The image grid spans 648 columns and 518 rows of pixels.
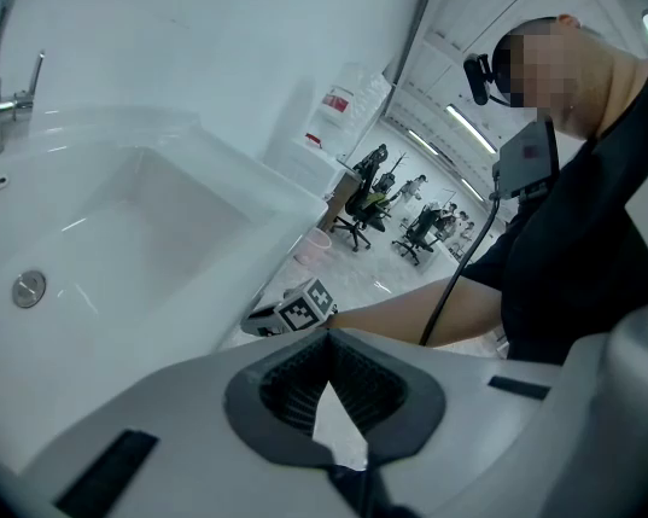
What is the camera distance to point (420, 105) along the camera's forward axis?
123.50 inches

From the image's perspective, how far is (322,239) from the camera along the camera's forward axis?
1.654m

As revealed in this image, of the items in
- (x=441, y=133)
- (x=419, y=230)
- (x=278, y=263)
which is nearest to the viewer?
(x=278, y=263)

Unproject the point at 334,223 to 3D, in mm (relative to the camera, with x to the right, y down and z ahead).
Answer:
(160, -518, 2664)

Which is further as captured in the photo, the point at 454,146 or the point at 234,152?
the point at 454,146

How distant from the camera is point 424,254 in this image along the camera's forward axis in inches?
139.02

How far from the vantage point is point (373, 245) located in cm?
289.9

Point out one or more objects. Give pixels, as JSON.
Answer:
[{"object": "drain", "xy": [29, 287]}]

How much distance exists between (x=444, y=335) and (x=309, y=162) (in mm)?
835

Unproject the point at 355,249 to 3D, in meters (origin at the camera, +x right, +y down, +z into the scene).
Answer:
(0.417, -0.126, 2.410)

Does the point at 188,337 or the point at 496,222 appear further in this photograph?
the point at 496,222

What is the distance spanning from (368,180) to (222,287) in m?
2.244

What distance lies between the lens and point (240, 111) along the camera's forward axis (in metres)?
0.547

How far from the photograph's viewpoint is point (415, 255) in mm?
3530

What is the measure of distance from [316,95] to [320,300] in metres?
1.279

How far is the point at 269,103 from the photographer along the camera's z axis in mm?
644

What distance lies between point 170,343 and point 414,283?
10.130 ft

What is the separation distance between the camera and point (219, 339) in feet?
0.441
